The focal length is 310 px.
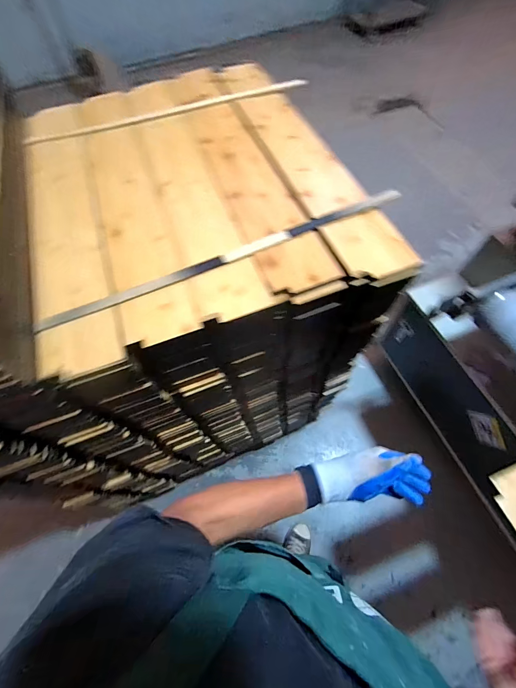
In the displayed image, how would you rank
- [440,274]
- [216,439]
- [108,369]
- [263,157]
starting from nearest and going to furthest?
[108,369], [263,157], [216,439], [440,274]

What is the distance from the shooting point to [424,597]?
3.984 ft

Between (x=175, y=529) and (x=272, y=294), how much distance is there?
32.1 centimetres

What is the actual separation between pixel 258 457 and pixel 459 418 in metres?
0.85

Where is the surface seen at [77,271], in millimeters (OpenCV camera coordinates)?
(-306, -123, 520)

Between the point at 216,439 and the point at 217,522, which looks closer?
the point at 217,522

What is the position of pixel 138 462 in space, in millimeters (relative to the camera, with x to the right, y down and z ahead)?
(-339, 338, 873)

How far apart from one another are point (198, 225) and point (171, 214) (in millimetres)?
65

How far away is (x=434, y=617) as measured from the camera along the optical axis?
45.57 inches

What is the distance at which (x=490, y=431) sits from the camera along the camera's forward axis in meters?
1.03

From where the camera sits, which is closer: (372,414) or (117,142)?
(117,142)

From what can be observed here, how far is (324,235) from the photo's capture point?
50.9cm

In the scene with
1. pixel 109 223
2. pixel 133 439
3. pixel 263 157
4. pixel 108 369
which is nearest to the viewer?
pixel 108 369

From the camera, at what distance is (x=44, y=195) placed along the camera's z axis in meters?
0.58

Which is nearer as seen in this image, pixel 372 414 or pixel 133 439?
pixel 133 439

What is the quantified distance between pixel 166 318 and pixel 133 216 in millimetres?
250

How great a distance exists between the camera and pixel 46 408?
453mm

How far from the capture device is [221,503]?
40.2 cm

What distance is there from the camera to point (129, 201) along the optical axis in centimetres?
59.2

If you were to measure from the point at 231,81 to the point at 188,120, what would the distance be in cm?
22.7

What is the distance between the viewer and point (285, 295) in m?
0.47

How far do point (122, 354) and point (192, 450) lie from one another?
791 millimetres

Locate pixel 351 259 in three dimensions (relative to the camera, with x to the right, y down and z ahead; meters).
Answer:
(0.148, -0.133, 0.485)
